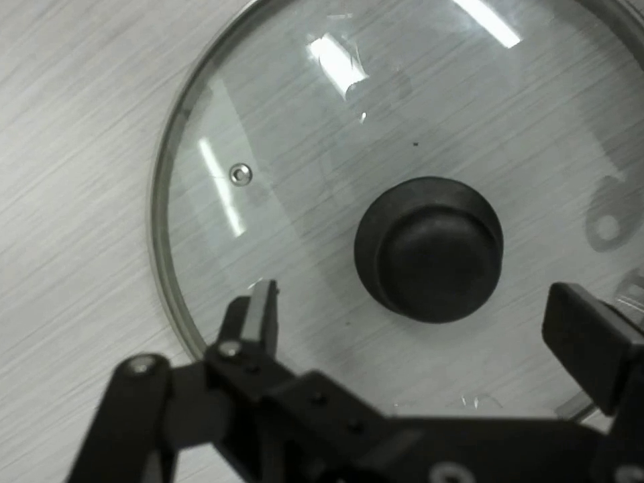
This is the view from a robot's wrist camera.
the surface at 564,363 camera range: 151 millimeters.
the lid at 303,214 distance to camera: 239 millimeters.
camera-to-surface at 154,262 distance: 244 millimeters.
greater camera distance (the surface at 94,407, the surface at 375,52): The surface at 94,407.
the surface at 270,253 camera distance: 245 millimeters.
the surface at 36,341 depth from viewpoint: 264 millimeters.
